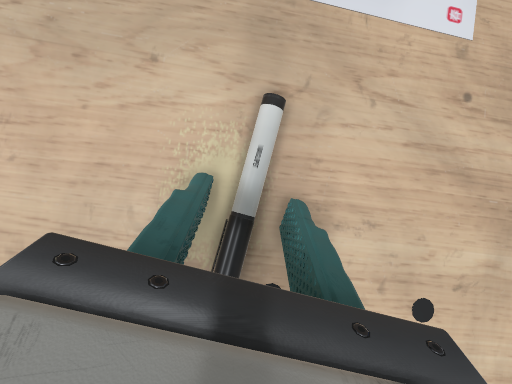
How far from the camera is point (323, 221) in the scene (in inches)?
8.41

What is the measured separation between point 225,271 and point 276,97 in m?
0.123

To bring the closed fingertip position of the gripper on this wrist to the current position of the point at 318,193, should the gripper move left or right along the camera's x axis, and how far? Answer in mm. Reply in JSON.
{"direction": "right", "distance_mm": 53}

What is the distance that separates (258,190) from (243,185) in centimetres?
1.1

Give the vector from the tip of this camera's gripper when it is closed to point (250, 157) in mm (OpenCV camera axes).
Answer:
(2, -31, 9)

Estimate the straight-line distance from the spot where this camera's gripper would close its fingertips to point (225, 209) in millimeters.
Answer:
26

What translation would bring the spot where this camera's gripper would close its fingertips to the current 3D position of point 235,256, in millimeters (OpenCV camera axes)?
(-8, 35, 1)

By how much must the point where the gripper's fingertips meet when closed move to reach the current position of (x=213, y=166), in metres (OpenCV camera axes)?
(-0.025, -0.026, 0.020)

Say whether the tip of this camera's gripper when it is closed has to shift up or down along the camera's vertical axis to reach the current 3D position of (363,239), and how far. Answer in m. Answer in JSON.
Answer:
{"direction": "down", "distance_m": 0.029}

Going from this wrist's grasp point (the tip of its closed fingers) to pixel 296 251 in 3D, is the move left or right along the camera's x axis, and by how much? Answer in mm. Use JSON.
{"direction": "right", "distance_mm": 25}

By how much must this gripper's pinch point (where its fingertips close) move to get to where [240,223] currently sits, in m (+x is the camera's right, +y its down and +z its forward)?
(-0.005, 0.014, 0.003)

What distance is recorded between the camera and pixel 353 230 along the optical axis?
216 millimetres

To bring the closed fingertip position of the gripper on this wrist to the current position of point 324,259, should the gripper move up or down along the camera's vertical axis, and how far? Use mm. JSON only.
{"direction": "down", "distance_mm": 21}

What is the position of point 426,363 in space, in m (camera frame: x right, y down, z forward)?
(0.040, 0.040, 0.067)

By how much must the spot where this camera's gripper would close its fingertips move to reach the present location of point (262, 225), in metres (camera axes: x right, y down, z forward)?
(0.010, 0.017, 0.022)

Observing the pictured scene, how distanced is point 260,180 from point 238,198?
19 millimetres

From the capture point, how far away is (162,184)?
0.201 meters

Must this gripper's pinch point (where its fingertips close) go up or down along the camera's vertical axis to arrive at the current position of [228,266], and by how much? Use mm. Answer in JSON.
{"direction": "down", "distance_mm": 41}

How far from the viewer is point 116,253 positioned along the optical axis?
70 millimetres

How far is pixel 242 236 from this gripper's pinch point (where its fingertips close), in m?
0.023
